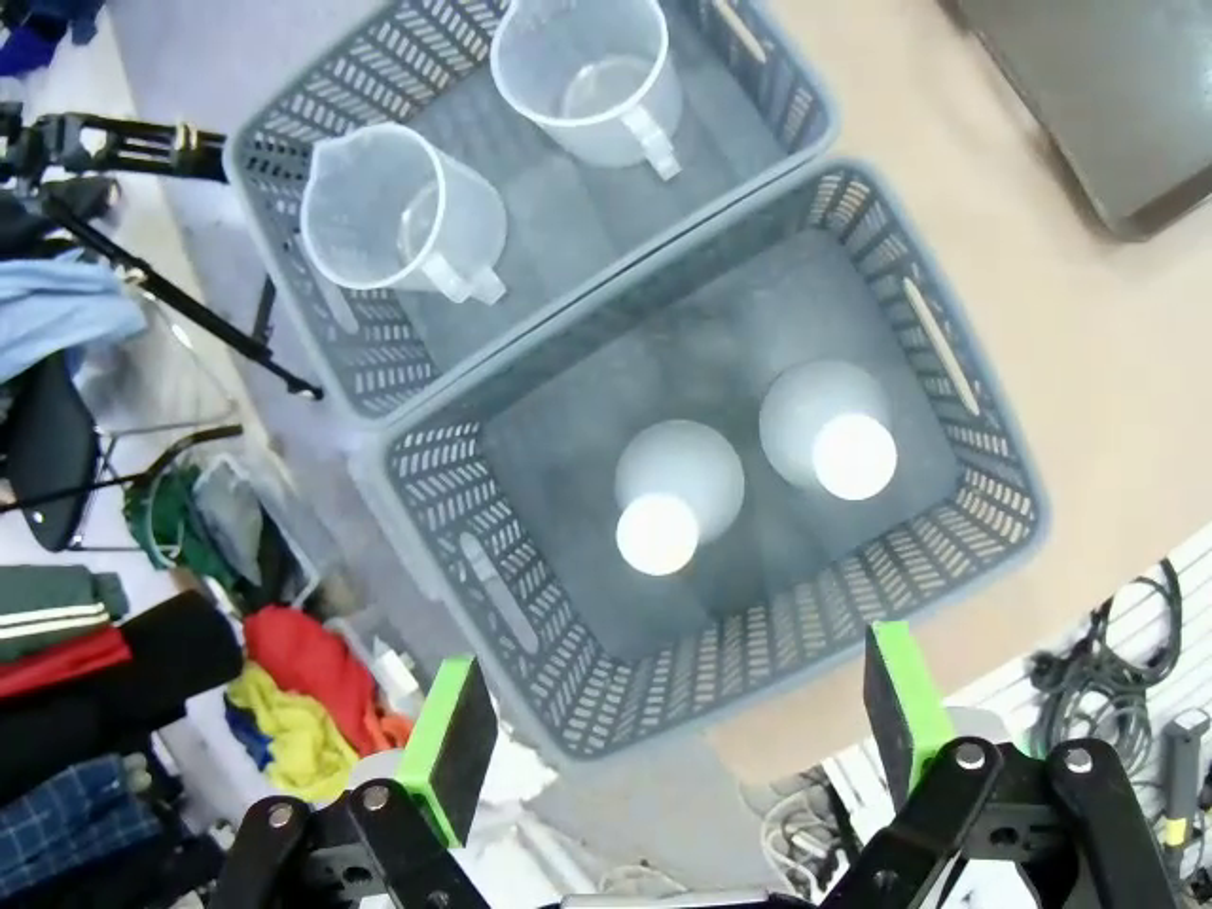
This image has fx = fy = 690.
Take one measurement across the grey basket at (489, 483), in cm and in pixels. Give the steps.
Physical size ~ 22.1 cm
Opposite edges: (597, 292), (821, 670)
Size in the image = sqrt((821 - 597)**2 + (670 - 292)**2) = 439 px
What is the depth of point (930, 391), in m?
0.400
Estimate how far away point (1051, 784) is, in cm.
7.8
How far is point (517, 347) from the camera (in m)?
0.336
